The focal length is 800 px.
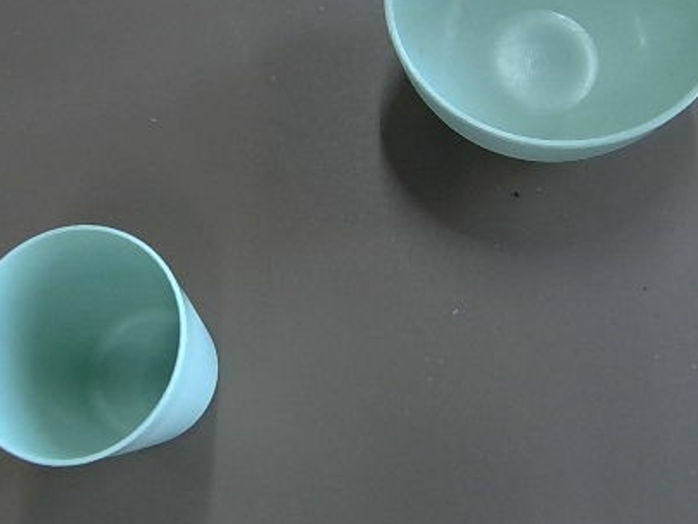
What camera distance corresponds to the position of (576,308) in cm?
33.1

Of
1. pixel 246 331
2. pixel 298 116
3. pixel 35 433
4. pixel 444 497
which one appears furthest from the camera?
pixel 298 116

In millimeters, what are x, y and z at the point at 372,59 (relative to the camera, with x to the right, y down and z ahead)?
(11, -95, 370)

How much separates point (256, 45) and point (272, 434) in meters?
0.181

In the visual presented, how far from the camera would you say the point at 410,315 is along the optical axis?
0.336 metres

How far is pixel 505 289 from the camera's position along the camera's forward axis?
0.335 m

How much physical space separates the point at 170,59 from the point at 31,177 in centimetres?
8.4

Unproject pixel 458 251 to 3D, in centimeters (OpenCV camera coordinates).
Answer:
(4.7, -0.5, 34.2)

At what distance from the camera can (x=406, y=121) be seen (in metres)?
0.360

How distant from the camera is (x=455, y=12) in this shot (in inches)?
13.81

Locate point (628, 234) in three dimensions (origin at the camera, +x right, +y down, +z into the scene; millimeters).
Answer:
(118, -12, 337)

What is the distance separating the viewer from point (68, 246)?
0.912ft

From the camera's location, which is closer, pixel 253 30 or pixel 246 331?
pixel 246 331

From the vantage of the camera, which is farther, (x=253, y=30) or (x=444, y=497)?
(x=253, y=30)

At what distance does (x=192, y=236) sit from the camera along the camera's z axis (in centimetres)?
35.4

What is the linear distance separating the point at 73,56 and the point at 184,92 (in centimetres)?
6.0

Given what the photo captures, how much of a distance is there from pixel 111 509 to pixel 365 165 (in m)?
0.178

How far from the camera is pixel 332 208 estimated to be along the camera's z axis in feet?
1.155

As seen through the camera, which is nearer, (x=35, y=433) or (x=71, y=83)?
(x=35, y=433)

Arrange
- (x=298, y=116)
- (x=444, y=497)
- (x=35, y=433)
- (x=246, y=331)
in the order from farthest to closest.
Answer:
(x=298, y=116)
(x=246, y=331)
(x=444, y=497)
(x=35, y=433)

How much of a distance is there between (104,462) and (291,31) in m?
0.210

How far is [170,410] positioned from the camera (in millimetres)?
270

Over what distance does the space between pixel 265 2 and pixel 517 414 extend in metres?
0.225
